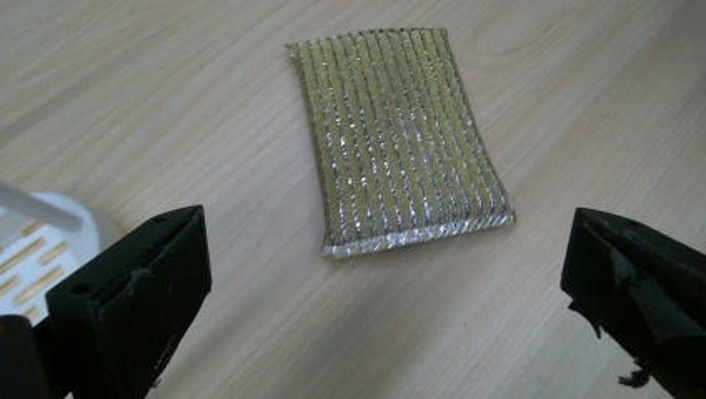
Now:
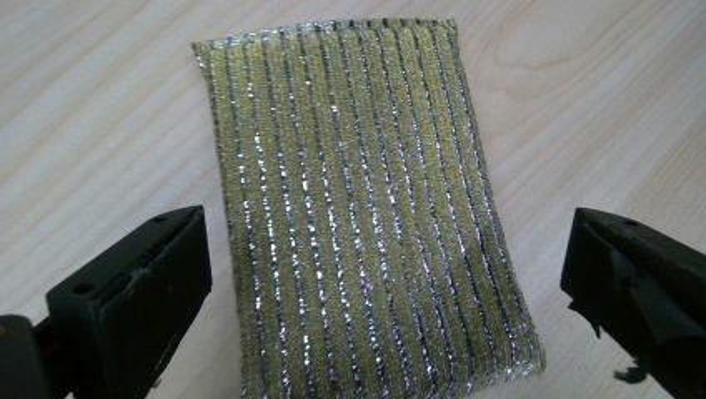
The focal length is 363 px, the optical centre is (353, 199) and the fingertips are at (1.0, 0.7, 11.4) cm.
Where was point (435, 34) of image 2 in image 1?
[434, 36]
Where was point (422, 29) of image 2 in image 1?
[426, 33]
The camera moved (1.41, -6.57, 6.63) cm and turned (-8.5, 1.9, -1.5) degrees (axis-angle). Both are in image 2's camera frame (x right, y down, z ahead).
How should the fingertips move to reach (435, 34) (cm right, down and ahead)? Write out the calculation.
Same point in image 1: (434, 36)
Lens distortion: small
Corrected for the turn = (434, 36) rotated by (8.5, -1.9, 1.5) degrees = (433, -30)
Shift in y = -30 - 34 = -64 px
Pixels from centre = -30 - 199 = -229 px
Depth = (focal length × move down - pixels from centre × move ahead) / shift = (363 × (-6.57) - (-229) × 6.63) / (-64) = (-2384.91 - (-1518.27)) / (-64) = -866.64 / (-64) = 13.5 cm
Right of the camera = (x - centre x) × depth / focal length = (435 - 353) × 13.5 / 363 = 3.0 cm
Down from the camera = (y - centre y) × depth / focal length = (34 - 199) × 13.5 / 363 = -6.1 cm
From the fingertips = (right, down, depth) - fingertips = (3.0, -6.1, 13.5) - (1.0, 0.7, 11.4) = (2.0, -6.8, 2.1) cm
Between the fingers? no
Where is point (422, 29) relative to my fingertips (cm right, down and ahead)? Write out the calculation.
Same point in image 1: (426, 33)
Lens distortion: small
Corrected for the turn = (426, 33) rotated by (8.5, -1.9, 1.5) degrees = (425, -34)
Shift in y = -34 - 29 = -63 px
Pixels from centre = -34 - 199 = -233 px
Depth = (focal length × move down - pixels from centre × move ahead) / shift = (363 × (-6.57) - (-233) × 6.63) / (-63) = (-2384.91 - (-1544.79)) / (-63) = -840.12 / (-63) = 13.3 cm
Right of the camera = (x - centre x) × depth / focal length = (422 - 353) × 13.3 / 363 = 2.5 cm
Down from the camera = (y - centre y) × depth / focal length = (29 - 199) × 13.3 / 363 = -6.2 cm
From the fingertips = (right, down, depth) - fingertips = (2.5, -6.2, 13.3) - (1.0, 0.7, 11.4) = (1.5, -6.9, 1.9) cm
Between the fingers? no
